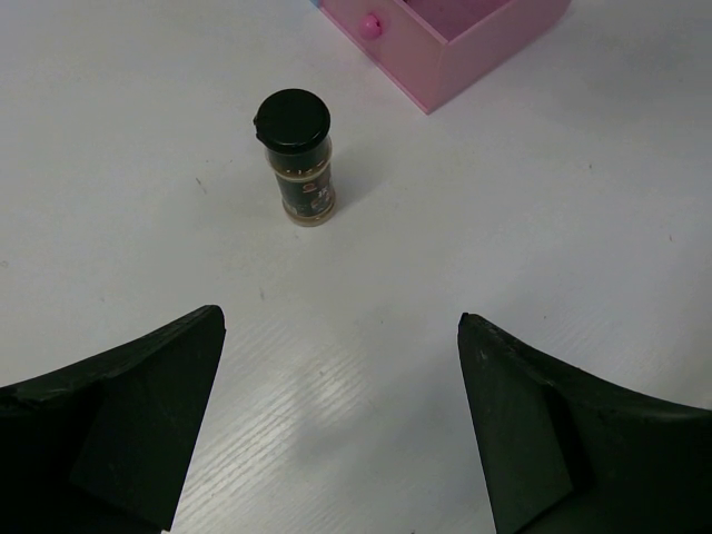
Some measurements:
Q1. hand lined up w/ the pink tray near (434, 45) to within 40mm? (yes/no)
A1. no

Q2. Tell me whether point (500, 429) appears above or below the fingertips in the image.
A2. below

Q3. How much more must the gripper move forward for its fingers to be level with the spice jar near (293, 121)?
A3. ~127mm

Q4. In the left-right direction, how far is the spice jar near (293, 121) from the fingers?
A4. left 29mm

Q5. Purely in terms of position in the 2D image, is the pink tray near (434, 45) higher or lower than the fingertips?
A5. higher

